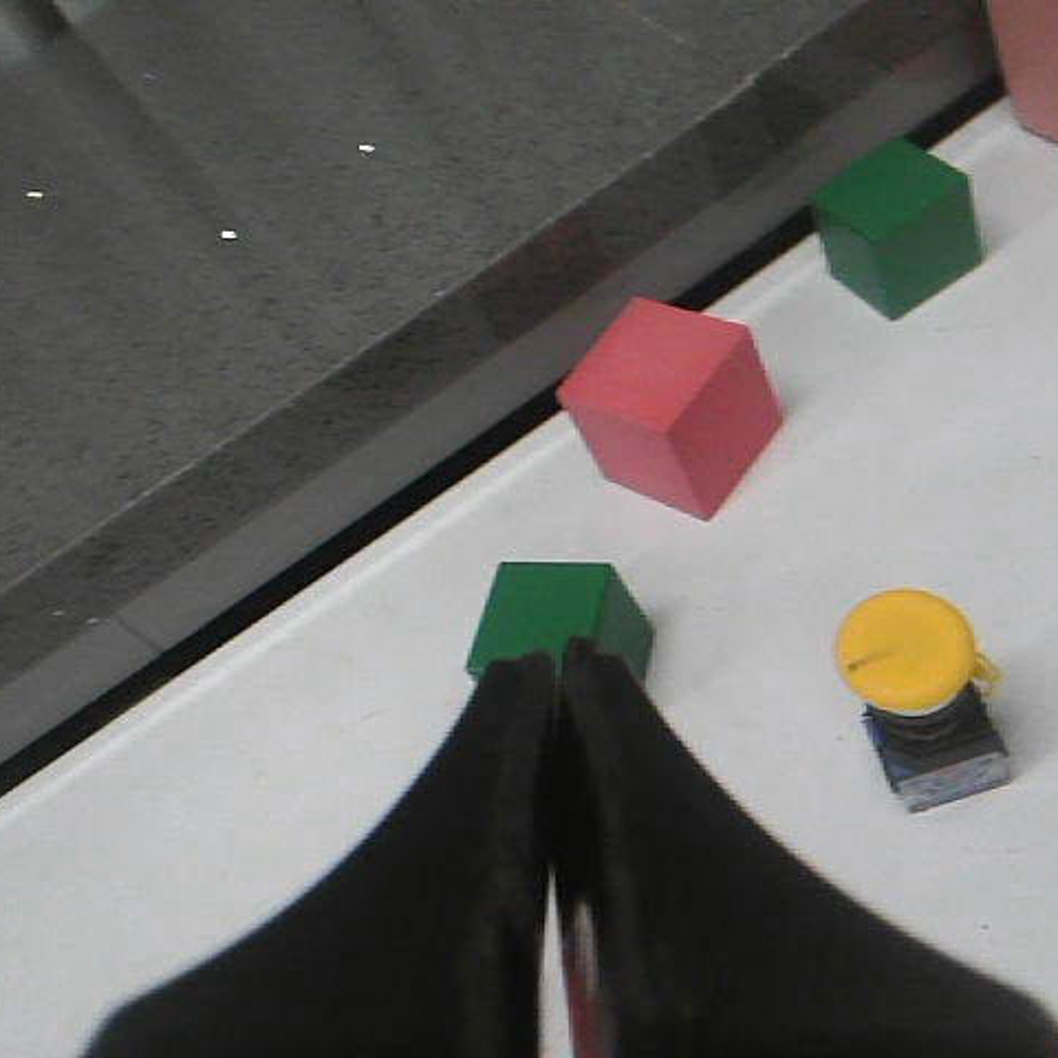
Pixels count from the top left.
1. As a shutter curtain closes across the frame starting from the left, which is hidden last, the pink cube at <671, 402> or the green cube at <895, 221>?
The green cube.
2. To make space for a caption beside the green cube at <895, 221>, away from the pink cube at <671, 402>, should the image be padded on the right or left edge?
Right.
